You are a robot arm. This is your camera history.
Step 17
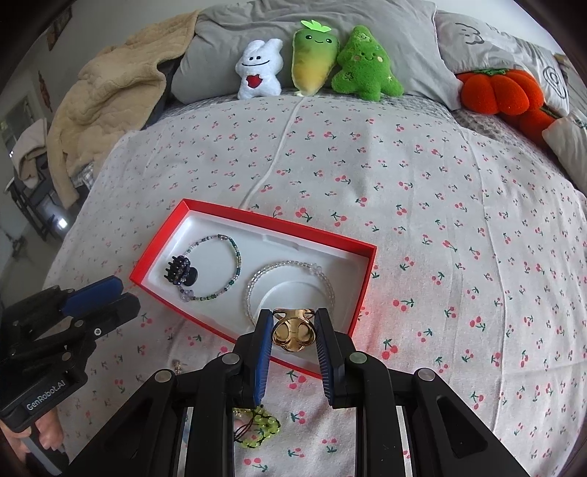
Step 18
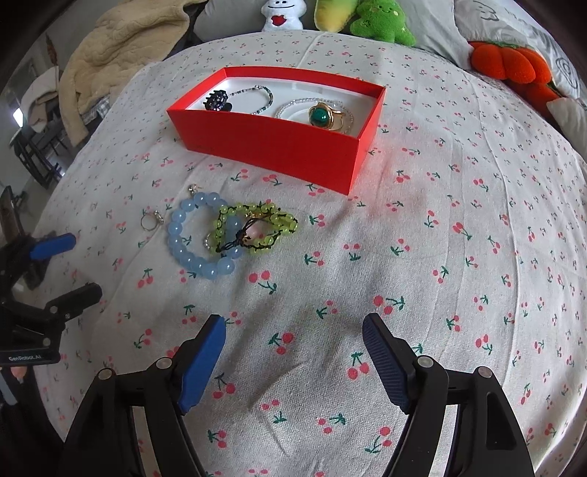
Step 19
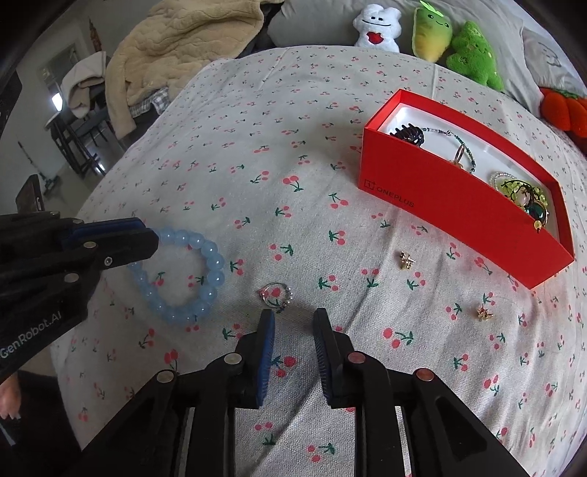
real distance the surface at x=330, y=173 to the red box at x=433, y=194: 8.1 cm.
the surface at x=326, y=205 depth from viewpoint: 15.3 cm.
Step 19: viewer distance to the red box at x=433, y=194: 12.2 cm.
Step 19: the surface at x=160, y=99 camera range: 50.7 cm.
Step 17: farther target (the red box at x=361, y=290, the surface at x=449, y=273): The surface at x=449, y=273.
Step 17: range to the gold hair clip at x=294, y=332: 12.2 cm.
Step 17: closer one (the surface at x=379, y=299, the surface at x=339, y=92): The surface at x=379, y=299.
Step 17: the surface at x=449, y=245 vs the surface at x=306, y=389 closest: The surface at x=306, y=389.
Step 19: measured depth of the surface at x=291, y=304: 12.6 cm.
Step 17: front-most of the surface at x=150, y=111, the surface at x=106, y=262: The surface at x=106, y=262.
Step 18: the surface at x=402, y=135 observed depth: 18.5 cm.
